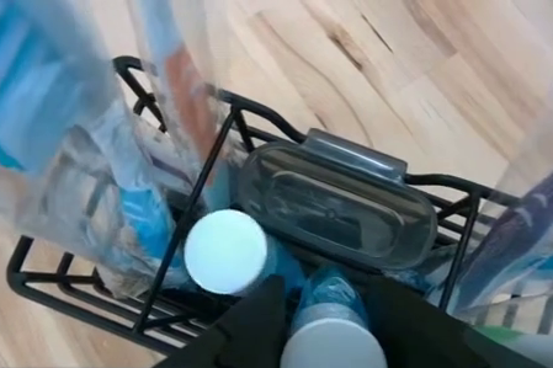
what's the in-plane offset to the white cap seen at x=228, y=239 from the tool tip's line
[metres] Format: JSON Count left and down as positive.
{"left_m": 0.026, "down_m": -0.017}
